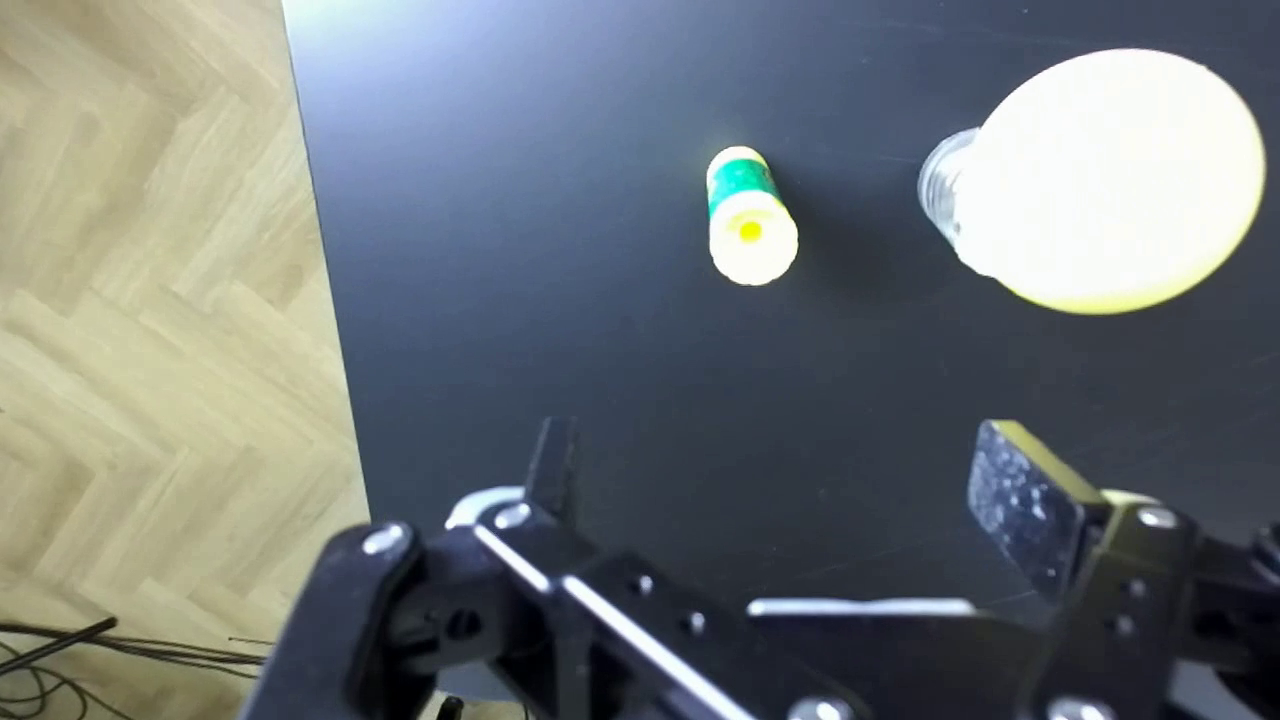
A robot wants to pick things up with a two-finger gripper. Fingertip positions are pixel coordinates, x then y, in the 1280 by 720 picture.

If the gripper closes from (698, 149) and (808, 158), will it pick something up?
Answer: No

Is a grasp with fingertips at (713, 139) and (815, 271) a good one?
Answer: Yes

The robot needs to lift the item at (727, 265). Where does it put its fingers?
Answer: [[685, 238], [814, 202]]

